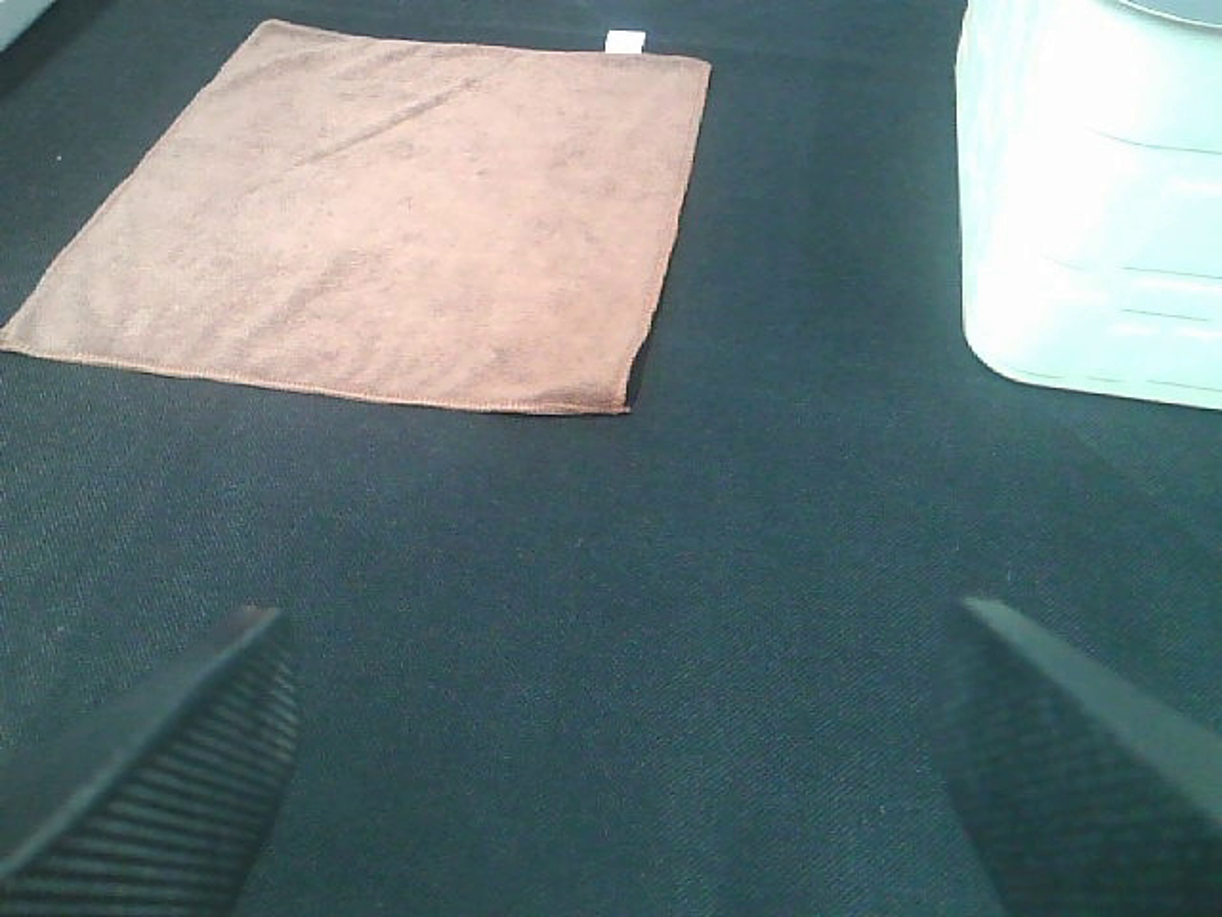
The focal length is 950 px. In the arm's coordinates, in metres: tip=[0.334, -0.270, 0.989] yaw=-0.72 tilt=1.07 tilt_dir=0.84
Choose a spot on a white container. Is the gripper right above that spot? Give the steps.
White container: at (1089, 96)
Spot straight below the gripper: below the image
Error right in the image: about 0.178 m
Error up in the image: about 0.257 m
Image right, in the arm's axes = (cos(yaw), sin(yaw)) = (cos(-0.72), sin(-0.72)) = (0.752, -0.659)
Image up, in the arm's axes = (-sin(yaw), cos(yaw)) = (0.659, 0.752)
Move = error right * image right + error up * image up = 0.178 * (0.752, -0.659) + 0.257 * (0.659, 0.752) = (0.303, 0.076) m
Goal = tip + move = (0.334, -0.270) + (0.303, 0.076) = (0.637, -0.194) m
Distance to move = sqrt(0.303^2 + 0.076^2) = 0.312 m
Lined up (within 0.02 m)? 0.312 >= 0.02, so no
